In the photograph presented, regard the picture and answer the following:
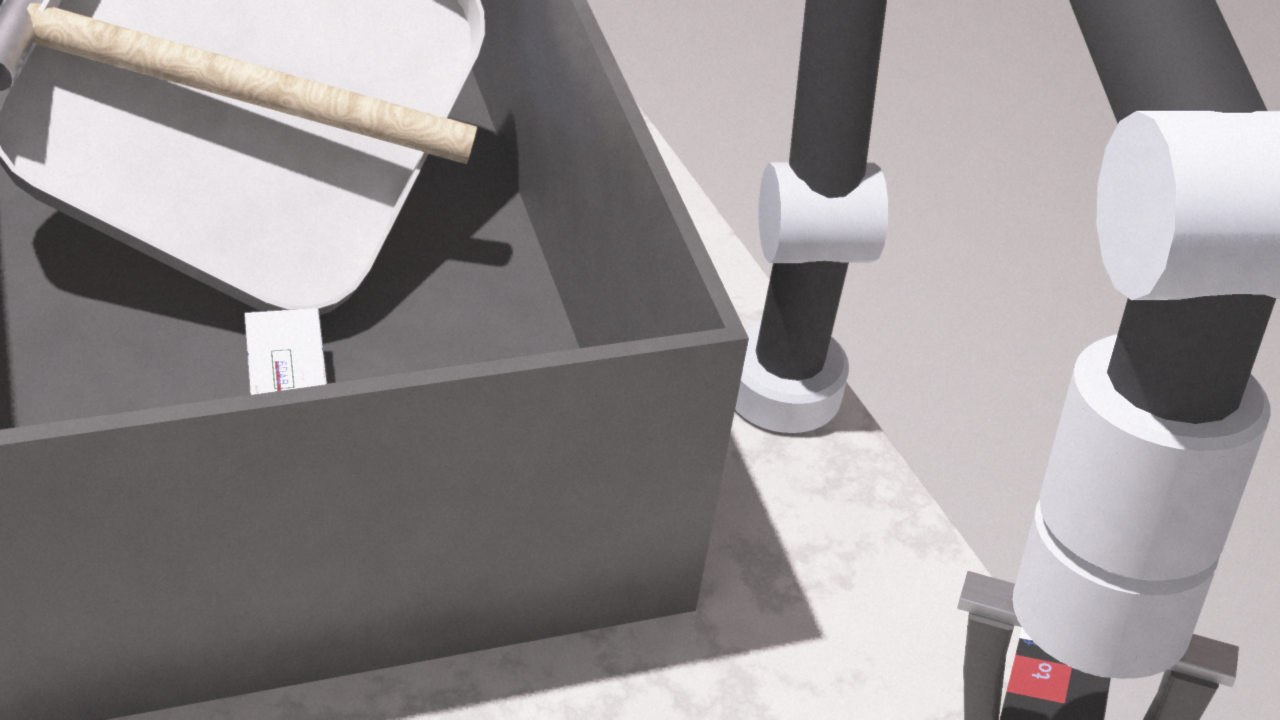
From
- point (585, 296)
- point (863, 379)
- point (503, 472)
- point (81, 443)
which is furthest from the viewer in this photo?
point (863, 379)

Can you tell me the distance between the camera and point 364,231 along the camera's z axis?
1194 mm

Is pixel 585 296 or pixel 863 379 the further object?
pixel 863 379

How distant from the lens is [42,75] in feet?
3.776

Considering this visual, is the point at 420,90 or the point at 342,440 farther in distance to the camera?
the point at 420,90

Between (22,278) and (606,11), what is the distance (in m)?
2.057

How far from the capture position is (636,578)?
3.298ft

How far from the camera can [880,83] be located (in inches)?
120.46

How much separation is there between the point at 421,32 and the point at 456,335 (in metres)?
0.211

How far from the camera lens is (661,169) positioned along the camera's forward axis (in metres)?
0.979

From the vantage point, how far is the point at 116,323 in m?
1.160

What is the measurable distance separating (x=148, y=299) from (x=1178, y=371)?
77.5 centimetres

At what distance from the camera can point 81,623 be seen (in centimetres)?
89.5

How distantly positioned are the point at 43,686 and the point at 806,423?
1.586 feet

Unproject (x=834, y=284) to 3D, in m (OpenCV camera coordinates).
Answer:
(0.117, -0.045, 1.086)

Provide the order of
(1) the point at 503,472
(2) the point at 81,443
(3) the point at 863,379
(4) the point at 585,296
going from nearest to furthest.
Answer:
(2) the point at 81,443
(1) the point at 503,472
(4) the point at 585,296
(3) the point at 863,379

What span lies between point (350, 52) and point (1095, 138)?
204.3cm

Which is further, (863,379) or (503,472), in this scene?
(863,379)

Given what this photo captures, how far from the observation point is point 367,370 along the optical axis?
3.779 feet

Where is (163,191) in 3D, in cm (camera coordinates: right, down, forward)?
(-30.7, -10.8, 116.2)

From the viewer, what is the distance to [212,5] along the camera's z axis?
1186mm

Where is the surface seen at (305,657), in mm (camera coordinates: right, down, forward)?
(-179, 159, 967)

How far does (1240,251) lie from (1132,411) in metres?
0.074
